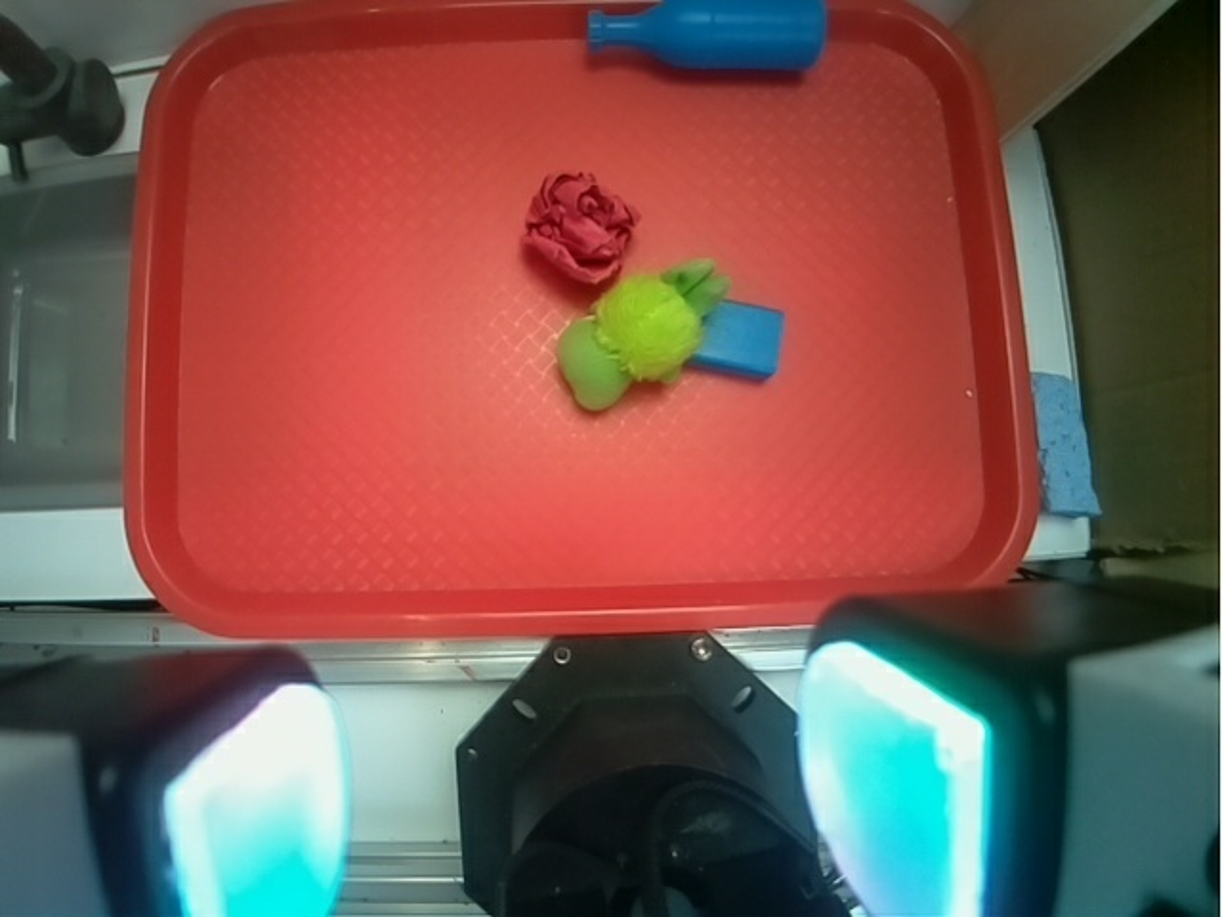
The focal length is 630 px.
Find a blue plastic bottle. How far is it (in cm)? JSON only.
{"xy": [713, 33], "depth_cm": 28.2}
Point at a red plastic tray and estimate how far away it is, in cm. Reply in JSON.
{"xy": [382, 516], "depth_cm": 28.8}
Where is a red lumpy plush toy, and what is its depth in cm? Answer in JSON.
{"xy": [579, 226], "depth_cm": 26.0}
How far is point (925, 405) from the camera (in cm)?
29.4
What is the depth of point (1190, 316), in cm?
24.9
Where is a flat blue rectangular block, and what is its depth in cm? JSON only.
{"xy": [739, 341], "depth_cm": 28.1}
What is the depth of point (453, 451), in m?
0.290
